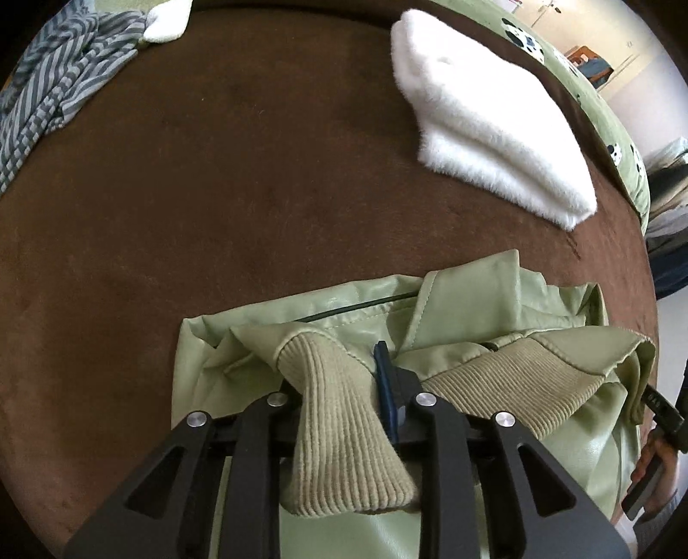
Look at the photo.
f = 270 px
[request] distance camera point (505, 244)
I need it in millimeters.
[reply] 220 mm
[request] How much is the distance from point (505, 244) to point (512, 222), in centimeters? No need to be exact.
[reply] 4 cm
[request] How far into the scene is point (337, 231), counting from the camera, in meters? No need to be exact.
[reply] 0.18 m
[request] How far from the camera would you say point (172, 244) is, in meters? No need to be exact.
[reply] 0.14 m
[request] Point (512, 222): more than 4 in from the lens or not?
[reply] yes
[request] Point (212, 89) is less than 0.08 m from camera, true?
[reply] no
